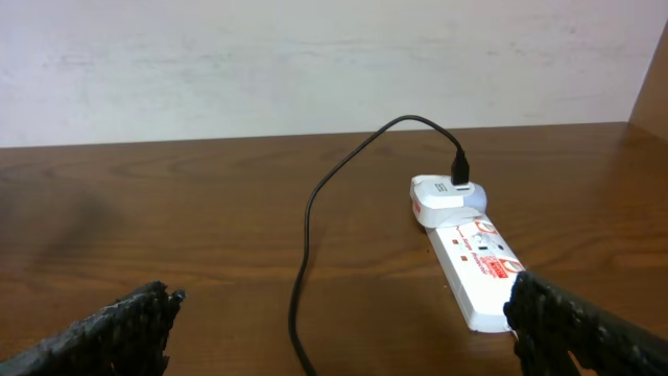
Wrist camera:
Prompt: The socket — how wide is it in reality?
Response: 6.7 cm

